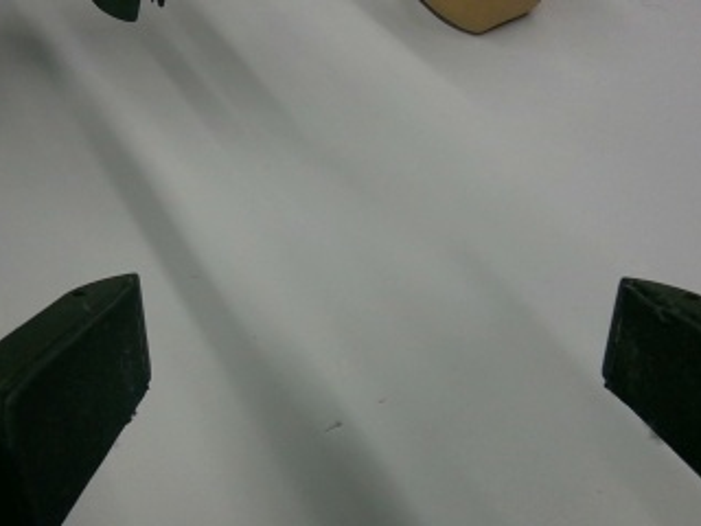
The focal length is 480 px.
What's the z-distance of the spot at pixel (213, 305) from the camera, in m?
About 0.188 metres

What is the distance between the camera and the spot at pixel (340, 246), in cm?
About 20.3 centimetres

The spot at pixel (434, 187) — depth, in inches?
About 8.6 inches

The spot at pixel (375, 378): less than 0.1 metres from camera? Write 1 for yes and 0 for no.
0

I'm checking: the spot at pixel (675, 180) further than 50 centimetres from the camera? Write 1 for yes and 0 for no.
0

